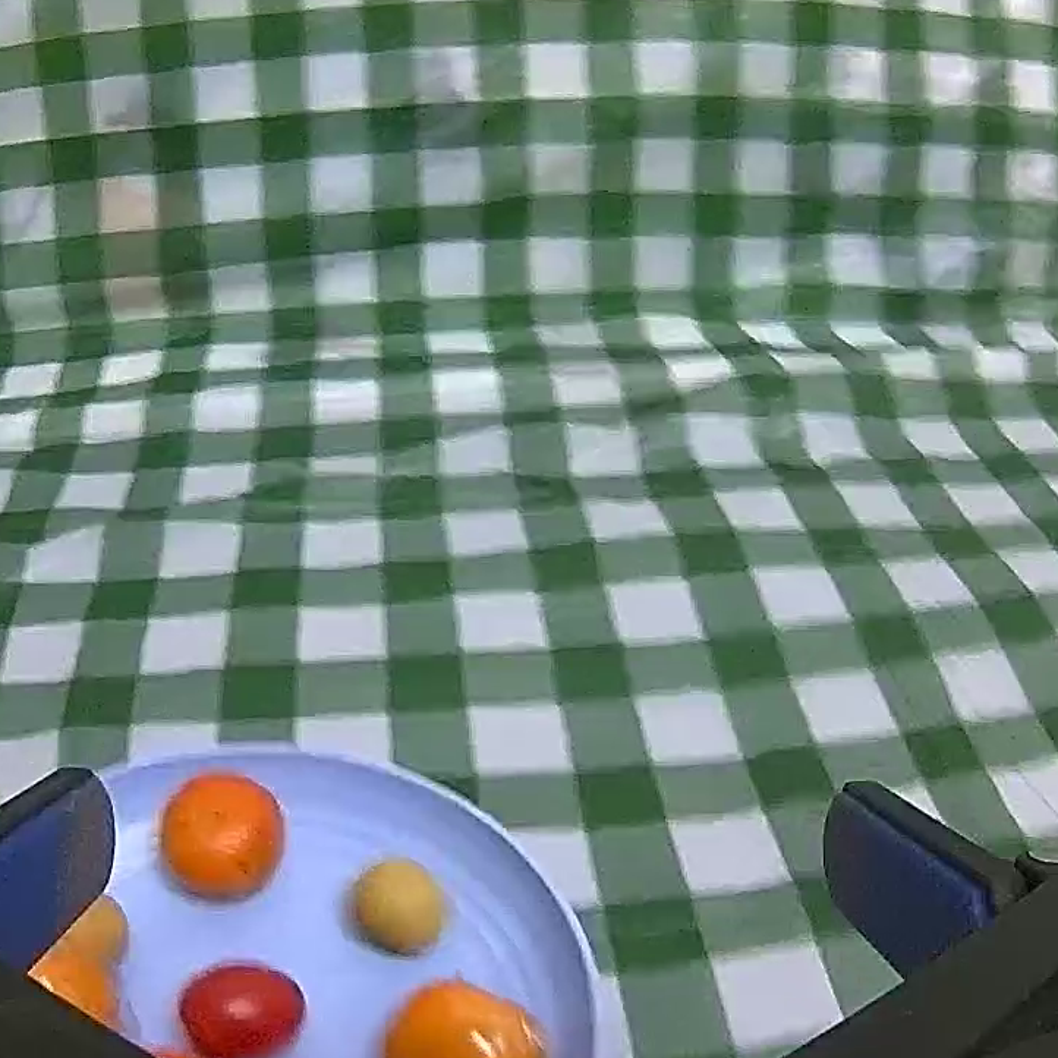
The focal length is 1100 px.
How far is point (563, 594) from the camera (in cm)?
43.8
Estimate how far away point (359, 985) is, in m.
0.293
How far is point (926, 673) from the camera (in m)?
0.396
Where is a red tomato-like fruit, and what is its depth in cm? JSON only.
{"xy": [242, 1011], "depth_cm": 26.1}
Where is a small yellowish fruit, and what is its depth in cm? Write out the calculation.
Location: (400, 909)
Edges: (351, 883), (445, 930)
Size in pixels = sqrt((445 - 351)^2 + (930 - 883)^2) = 105 px
Real size ≈ 3.0 cm
Distance = focal length * real size / size in pixels = 1100 * 3.0 / 105 = 31.4 cm
